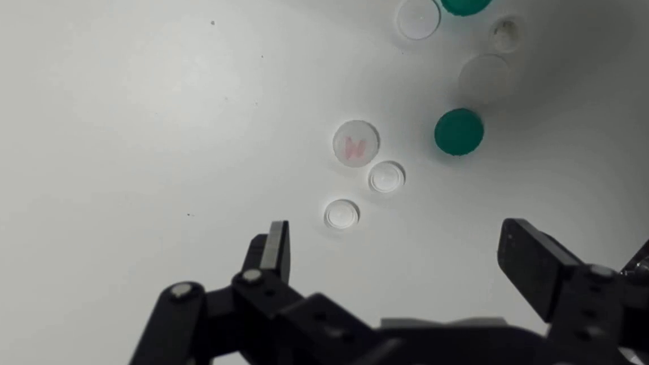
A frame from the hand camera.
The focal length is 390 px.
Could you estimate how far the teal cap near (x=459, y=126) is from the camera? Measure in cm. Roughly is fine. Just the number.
33
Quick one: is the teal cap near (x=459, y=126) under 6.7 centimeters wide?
Yes.
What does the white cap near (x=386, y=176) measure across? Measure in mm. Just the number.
32
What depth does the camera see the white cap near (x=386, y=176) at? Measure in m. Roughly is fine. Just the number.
0.35
